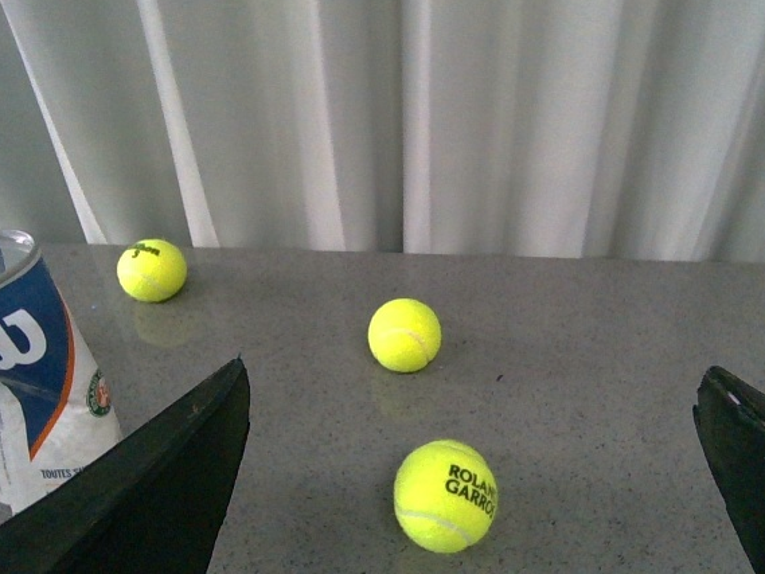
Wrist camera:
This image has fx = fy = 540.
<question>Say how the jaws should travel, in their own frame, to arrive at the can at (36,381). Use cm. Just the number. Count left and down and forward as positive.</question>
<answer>(19.4, 11.0, 11.6)</answer>
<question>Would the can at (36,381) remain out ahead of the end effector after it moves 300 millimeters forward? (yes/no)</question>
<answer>No.</answer>
